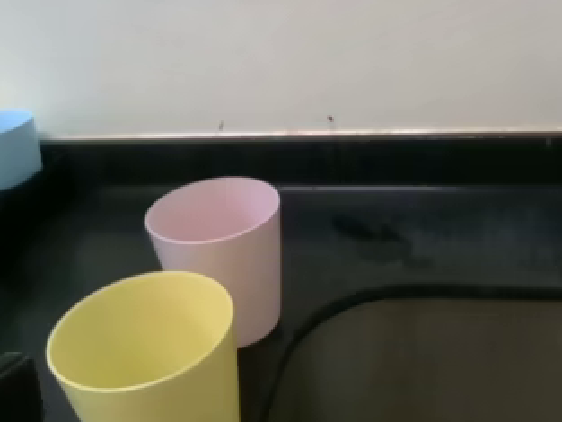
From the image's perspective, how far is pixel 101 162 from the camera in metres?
0.544

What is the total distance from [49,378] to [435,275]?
0.242 metres

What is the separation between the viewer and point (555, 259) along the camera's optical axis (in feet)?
1.225

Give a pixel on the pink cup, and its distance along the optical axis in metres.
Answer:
(218, 252), 0.307 metres

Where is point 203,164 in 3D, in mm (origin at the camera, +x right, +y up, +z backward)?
(-67, 41, -525)

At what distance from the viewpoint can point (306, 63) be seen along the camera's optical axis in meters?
0.474

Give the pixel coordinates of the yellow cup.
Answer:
[149, 376]

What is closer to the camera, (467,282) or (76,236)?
(467,282)

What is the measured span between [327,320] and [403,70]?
21.3cm

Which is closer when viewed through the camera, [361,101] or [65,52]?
[361,101]

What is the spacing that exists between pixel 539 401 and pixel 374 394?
0.273 feet

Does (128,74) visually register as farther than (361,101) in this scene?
Yes

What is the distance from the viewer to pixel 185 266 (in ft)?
1.023

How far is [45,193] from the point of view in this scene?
0.521m

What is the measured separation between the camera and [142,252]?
0.460m

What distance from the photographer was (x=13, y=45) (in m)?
0.535

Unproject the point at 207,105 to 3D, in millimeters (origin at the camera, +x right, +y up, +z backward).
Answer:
(-63, 92, -515)

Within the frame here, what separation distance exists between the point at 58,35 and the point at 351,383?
392 mm

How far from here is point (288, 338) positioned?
350 mm
